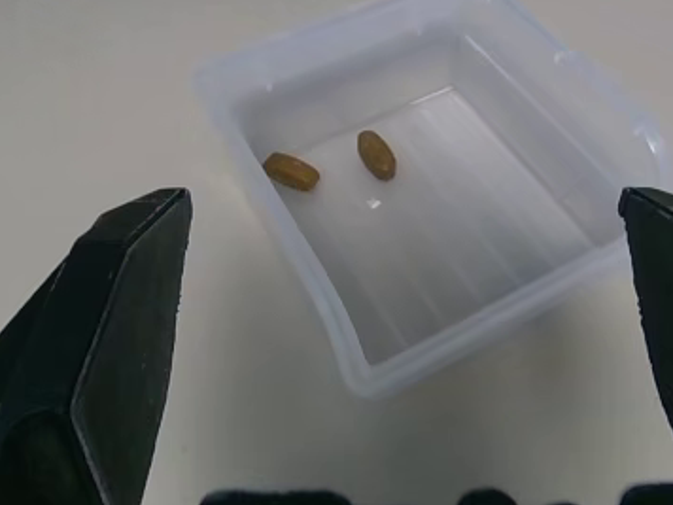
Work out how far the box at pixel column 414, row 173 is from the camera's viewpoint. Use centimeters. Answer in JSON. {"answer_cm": 23.7}
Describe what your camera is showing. A translucent plastic container holding two small brown oval pieces sits on a pale surface, with dark gripper fingers at the left and right edges.
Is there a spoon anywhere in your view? No, there isn't.
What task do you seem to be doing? Moving small brown pill-like objects into or out of a plastic container.
